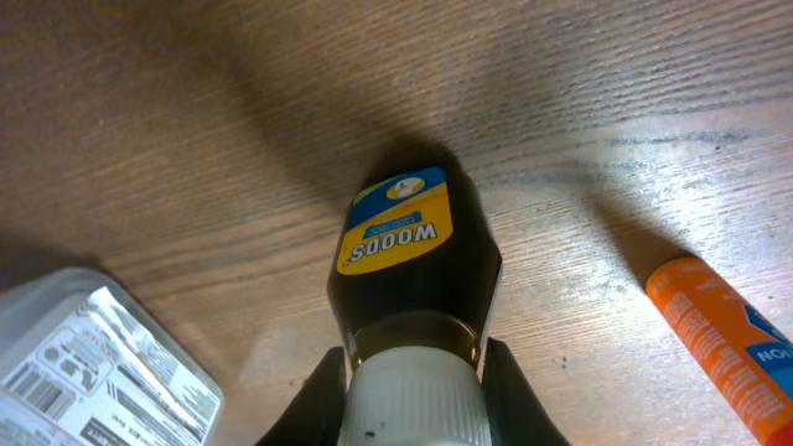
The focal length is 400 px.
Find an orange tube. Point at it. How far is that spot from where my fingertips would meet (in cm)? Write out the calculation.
Where the fingertips would meet: at (392, 369), depth ~ 9.5 cm
Orange tube: at (741, 352), depth ~ 13.6 cm
Ahead = object depth - fingertip depth = 13.6 - 9.5 = 4.1 cm
Right of the fingertips ~ 11.9 cm
Down from the fingertips ~ 1.0 cm
Distance = sqrt(ahead**2 + right**2 + down**2) = sqrt(4.1**2 + 11.9**2 + 1.0**2) = 12.6 cm
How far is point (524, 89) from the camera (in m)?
0.144
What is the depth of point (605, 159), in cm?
15.5
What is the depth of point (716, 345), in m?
0.143
